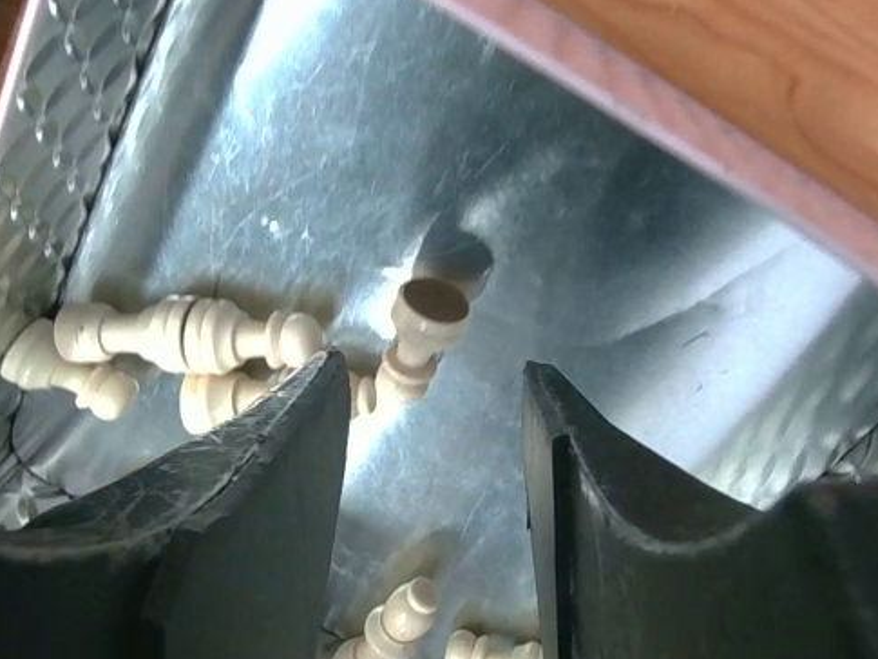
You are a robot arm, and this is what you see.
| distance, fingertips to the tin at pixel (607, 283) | 0.042m |
